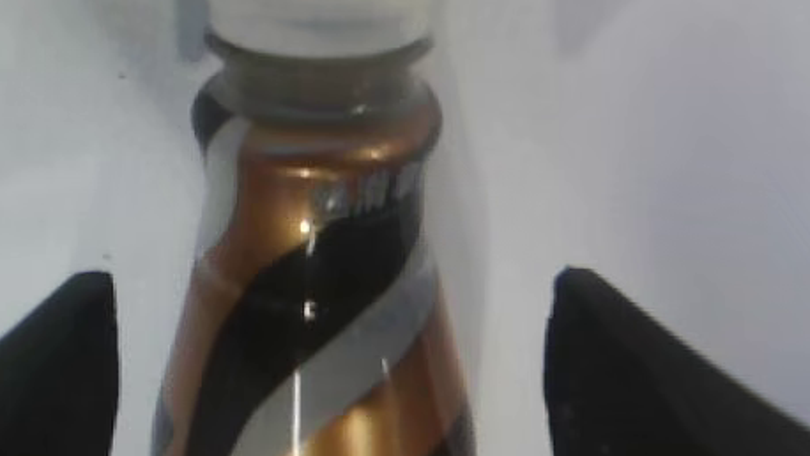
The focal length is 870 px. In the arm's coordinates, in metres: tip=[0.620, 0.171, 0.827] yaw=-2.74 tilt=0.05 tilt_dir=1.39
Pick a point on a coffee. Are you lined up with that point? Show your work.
Coffee: pixel (315, 379)
Going straight down, the gripper lands at: (332, 333)
Offset right in the image ≈ -0.002 m
Offset up in the image ≈ -0.006 m
Image right, in the arm's axes = (cos(yaw), sin(yaw)) = (cos(-2.74), sin(-2.74)) = (-0.920, -0.391)
Image up, in the arm's axes = (-sin(yaw), cos(yaw)) = (0.391, -0.920)
Move = offset right × image right + offset up × image up = -0.002 × (-0.920, -0.391) + (-0.006) × (0.391, -0.920) = (-0.001, 0.006) m
New position = tip + move = (0.620, 0.171) + (-0.001, 0.006) = (0.619, 0.177) m
Length of the move = √((-0.001)² + 0.006²) = 0.006 m
Lined up (within 0.02 m)? 0.006 < 0.02, so yes
